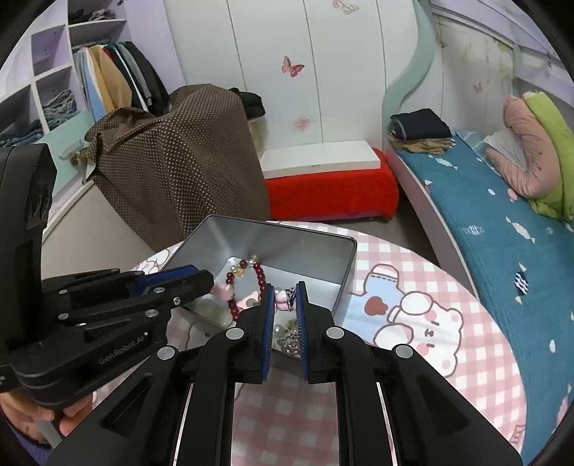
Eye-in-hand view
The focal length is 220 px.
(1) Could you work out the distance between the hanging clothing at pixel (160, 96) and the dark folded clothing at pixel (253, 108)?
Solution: About 54.9 cm.
